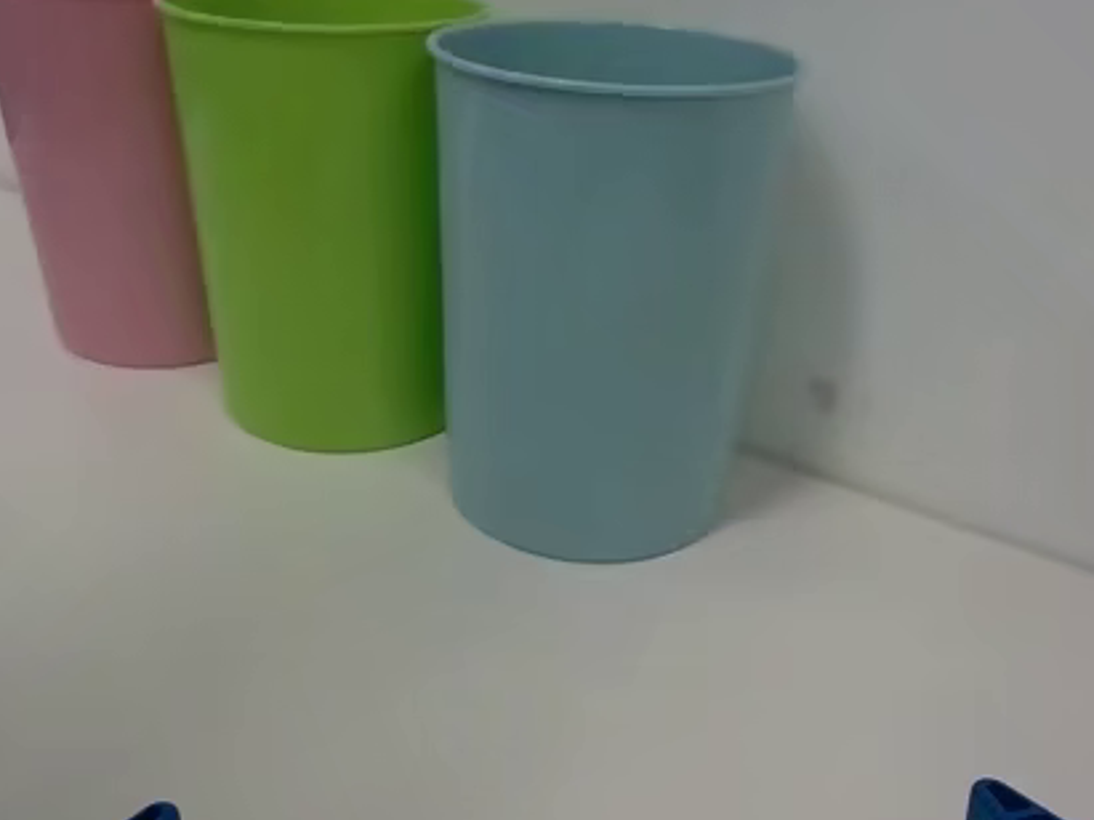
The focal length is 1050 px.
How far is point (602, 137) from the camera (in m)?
0.396
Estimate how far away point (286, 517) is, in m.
0.531
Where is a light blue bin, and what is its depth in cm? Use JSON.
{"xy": [605, 238], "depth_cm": 42.2}
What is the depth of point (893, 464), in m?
0.570
